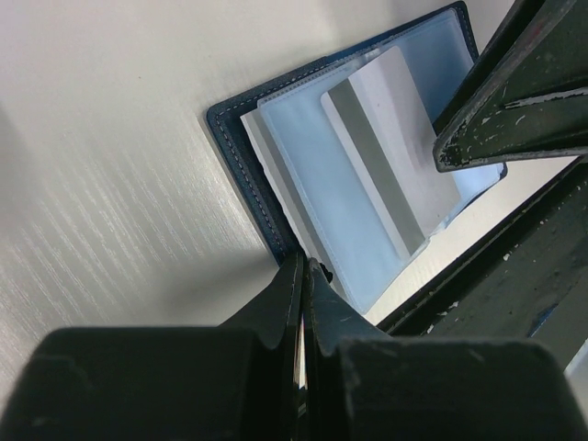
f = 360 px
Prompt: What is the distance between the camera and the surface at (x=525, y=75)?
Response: I'd say 13.2 centimeters.

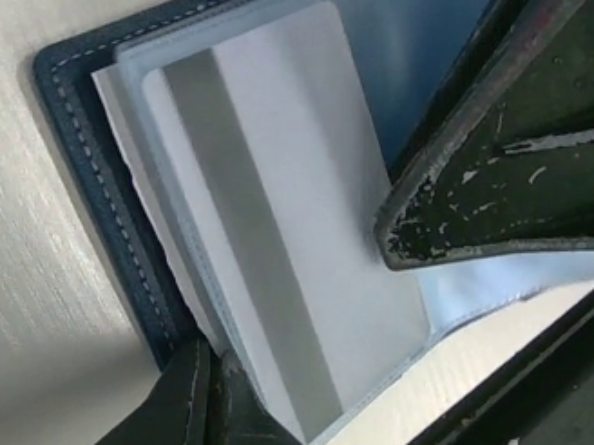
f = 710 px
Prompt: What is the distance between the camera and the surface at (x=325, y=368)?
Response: I'd say 16.0 centimeters.

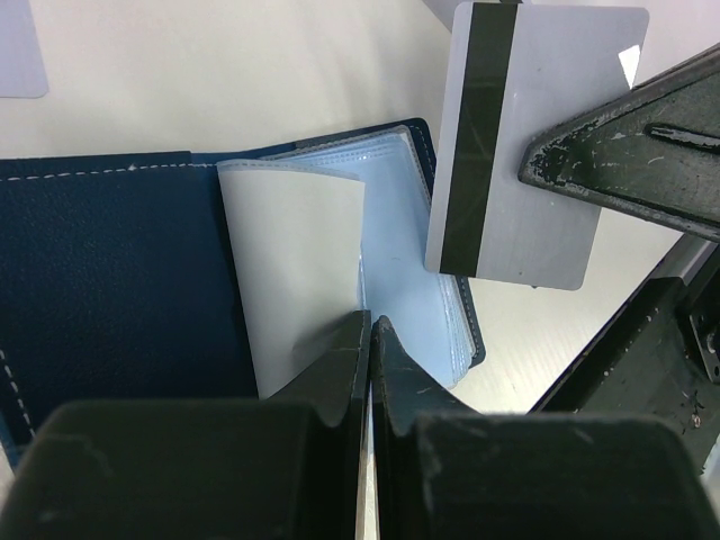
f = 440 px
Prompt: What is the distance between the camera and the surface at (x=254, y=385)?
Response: I'd say 13.7 centimeters.

